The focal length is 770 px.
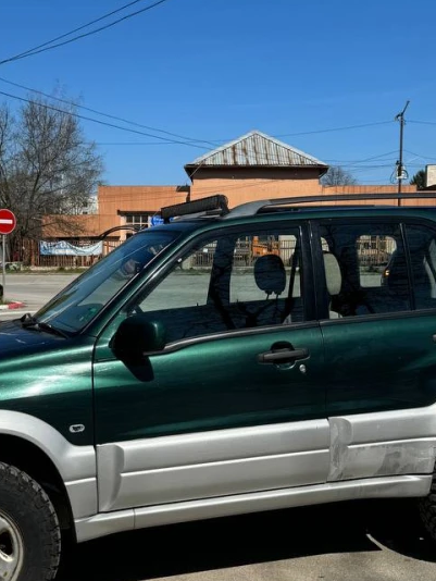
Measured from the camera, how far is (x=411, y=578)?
397cm

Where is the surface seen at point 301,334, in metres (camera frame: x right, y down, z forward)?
(0.41, 0.22, 3.76)

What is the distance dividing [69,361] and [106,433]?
1.17 feet

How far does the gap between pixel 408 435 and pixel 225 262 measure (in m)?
1.26

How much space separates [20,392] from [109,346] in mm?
434

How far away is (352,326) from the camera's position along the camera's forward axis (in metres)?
3.85

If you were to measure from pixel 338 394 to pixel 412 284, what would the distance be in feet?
2.52

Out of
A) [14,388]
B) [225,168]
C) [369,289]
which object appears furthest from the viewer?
[225,168]

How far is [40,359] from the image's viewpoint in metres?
3.37

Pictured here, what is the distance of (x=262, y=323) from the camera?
3.77 meters

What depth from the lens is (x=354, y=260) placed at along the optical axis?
4019mm

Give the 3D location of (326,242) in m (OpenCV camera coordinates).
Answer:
(0.56, -0.25, 3.98)

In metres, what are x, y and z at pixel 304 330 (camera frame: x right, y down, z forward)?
(0.42, 0.20, 3.78)

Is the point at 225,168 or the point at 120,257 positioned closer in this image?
the point at 120,257

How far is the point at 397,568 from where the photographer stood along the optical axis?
4.10m

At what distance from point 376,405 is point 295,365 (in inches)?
19.4

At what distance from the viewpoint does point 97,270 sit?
4.42 metres

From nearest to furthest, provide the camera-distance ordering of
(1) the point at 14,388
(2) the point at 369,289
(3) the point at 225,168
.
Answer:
(1) the point at 14,388, (2) the point at 369,289, (3) the point at 225,168

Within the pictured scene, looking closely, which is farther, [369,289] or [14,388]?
[369,289]

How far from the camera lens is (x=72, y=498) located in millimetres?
3374

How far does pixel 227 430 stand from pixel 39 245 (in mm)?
62067

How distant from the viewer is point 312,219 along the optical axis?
401 centimetres
